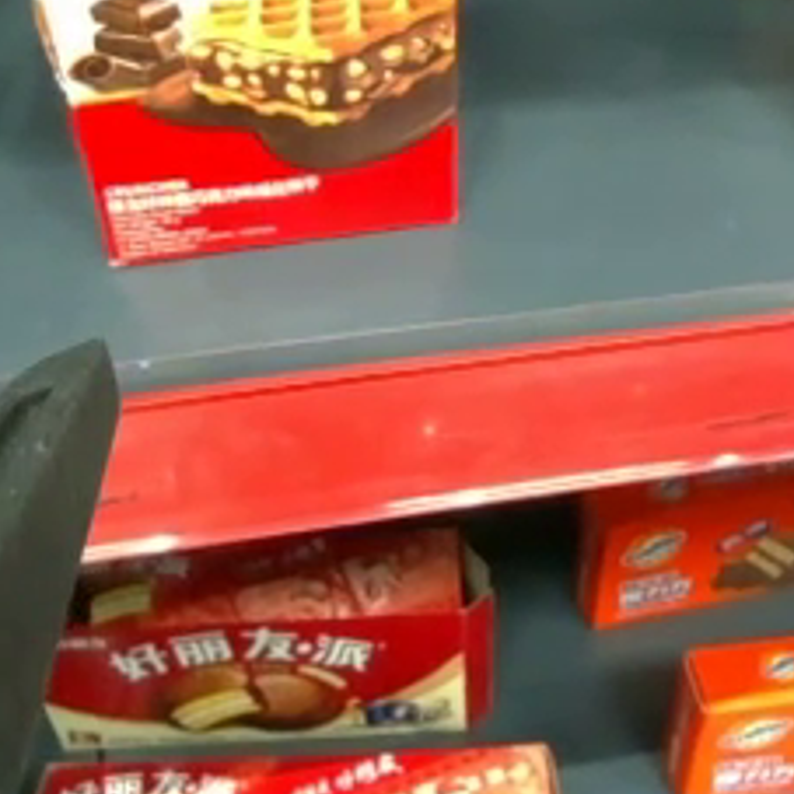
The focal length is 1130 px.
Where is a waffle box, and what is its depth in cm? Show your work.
Pixel: (260, 1)
Opposite edges: (40, 27), (459, 27)
Apparent size = 459 - 40 = 419 px
Physical size ~ 10.6 cm
Distance = focal length * physical size / apparent size = 1130 * 10.6 / 419 = 28.6 cm
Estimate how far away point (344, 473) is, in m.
0.295
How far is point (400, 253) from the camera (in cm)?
31.5
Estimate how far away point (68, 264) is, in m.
0.312
